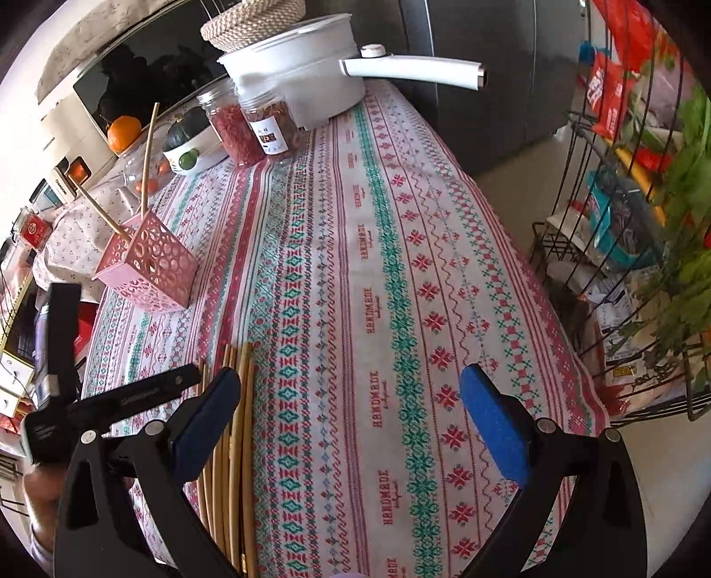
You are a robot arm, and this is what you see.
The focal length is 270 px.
Prompt: What's the depth to the point at (489, 158) (m)? Just the number.
Response: 0.638

Prompt: Compare the point at (221, 144) with the point at (429, 485): which one is closer to the camera?
Response: point at (429, 485)

Prompt: Would you say the point at (246, 504) lies more than 0.4 m from where the camera is? Reply YES or NO.
Response: NO.

Prompt: Estimate, in the real 3D scene, the distance from the point at (489, 158) to the point at (197, 265). (Unit: m) Just the number.
Response: 0.758

